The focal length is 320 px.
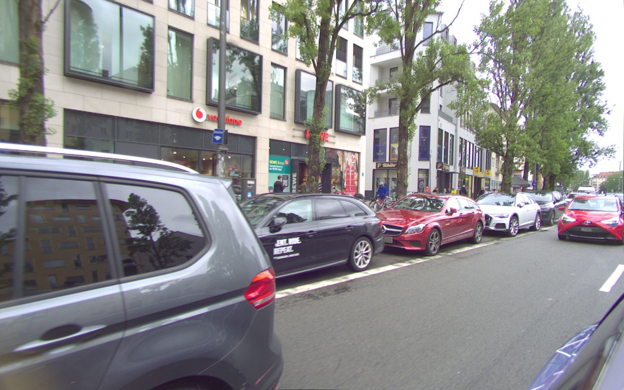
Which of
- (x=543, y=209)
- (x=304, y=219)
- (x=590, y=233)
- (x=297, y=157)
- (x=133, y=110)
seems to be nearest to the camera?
(x=304, y=219)

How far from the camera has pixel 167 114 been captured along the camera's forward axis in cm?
1470

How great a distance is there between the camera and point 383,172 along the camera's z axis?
3632 cm

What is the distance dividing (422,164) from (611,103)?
35265 mm

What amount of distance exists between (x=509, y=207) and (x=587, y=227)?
2.13 metres

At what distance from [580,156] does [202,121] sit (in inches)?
2256

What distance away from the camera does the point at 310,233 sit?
505 cm

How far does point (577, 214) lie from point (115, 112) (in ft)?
56.6

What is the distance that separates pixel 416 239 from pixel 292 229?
3.59 meters

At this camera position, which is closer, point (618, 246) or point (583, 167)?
point (618, 246)

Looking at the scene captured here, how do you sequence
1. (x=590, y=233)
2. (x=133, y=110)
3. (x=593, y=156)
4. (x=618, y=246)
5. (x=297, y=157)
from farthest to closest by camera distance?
(x=593, y=156), (x=297, y=157), (x=133, y=110), (x=590, y=233), (x=618, y=246)

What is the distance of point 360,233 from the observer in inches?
236

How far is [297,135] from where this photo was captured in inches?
793

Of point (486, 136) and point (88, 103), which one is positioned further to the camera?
point (486, 136)

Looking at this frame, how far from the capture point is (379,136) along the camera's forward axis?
41.7 m

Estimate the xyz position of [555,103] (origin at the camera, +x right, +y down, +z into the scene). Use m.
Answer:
(20.48, -6.96, 26.68)

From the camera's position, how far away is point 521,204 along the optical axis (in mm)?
11933

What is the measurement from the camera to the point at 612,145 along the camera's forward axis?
4566 cm

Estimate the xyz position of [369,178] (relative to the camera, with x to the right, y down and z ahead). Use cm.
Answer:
(695, -143, 3652)

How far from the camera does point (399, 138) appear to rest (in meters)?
16.5

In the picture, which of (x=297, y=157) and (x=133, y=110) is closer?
(x=133, y=110)

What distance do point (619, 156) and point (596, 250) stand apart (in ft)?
171

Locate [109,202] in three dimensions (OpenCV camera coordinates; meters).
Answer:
(-0.83, 0.04, 1.36)
